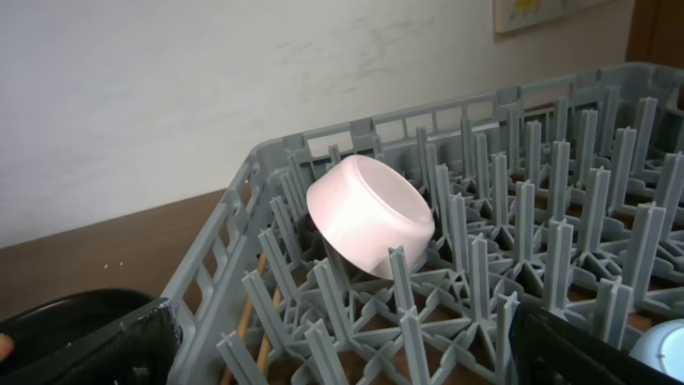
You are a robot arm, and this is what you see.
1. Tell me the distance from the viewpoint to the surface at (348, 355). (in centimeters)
About 27.4 cm from the camera.
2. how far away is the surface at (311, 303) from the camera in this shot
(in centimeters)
The depth is 32.0 cm.
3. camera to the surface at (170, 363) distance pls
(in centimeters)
The depth is 9.3 cm.
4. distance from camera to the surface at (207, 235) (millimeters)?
Close to 303 mm.
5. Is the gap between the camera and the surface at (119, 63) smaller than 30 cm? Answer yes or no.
no
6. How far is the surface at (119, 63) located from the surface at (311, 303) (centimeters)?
Roughly 49.4 cm in a straight line.
